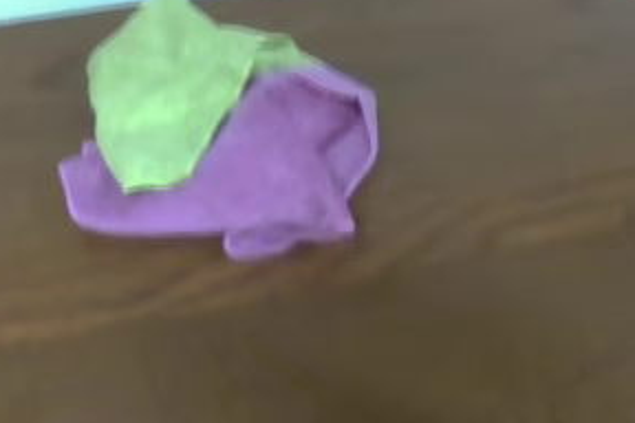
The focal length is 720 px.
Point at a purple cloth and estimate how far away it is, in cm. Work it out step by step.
Location: (292, 153)
Opposite edges: (72, 213), (376, 139)
Apparent size = √((376 - 72)² + (213 - 139)²) = 313 px
Real size ≈ 21.3 cm
Depth = focal length × real size / apparent size = 720 × 21.3 / 313 = 49.0 cm
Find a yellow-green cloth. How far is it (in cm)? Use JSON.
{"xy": [175, 64], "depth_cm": 52.2}
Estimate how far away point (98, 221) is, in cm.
47.0
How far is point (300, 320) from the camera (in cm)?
44.1
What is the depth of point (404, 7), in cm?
64.2
